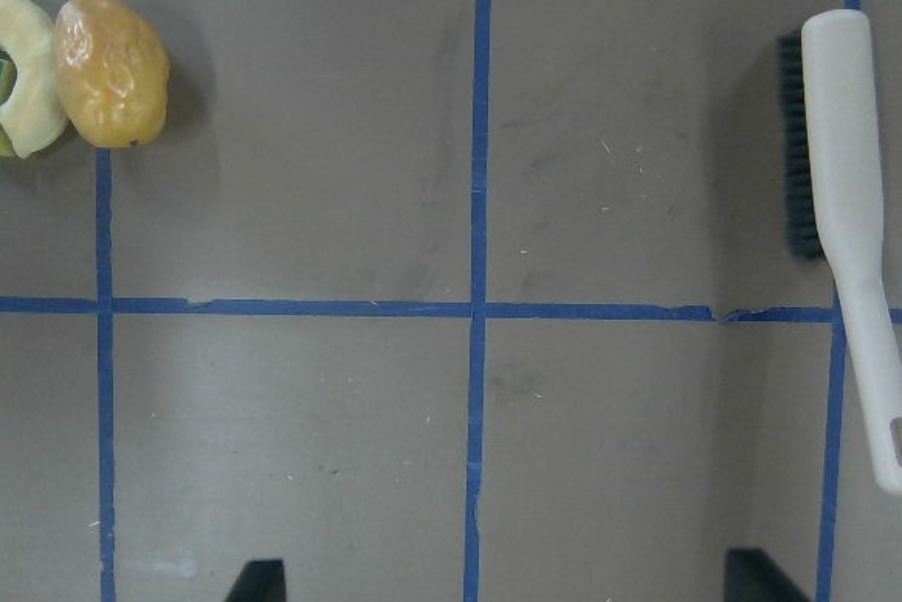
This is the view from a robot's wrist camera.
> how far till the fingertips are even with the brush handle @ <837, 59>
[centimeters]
Measured along the approach axis, the fingertips are short of the brush handle @ <837, 59> by 26.6 centimeters.
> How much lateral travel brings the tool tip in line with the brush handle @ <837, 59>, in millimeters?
The lateral move that lines the hand up with the brush handle @ <837, 59> is 206 millimeters right.
